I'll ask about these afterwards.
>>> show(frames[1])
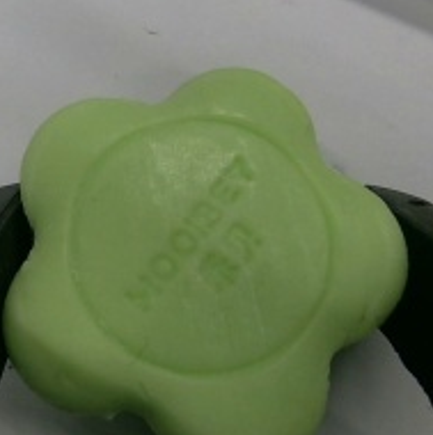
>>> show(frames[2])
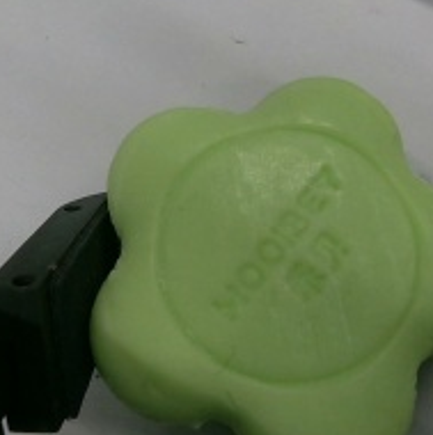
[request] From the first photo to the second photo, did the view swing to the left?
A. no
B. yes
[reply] B
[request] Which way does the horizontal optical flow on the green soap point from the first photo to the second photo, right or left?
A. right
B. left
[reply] A
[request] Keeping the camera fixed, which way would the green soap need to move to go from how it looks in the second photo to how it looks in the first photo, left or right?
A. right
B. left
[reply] B
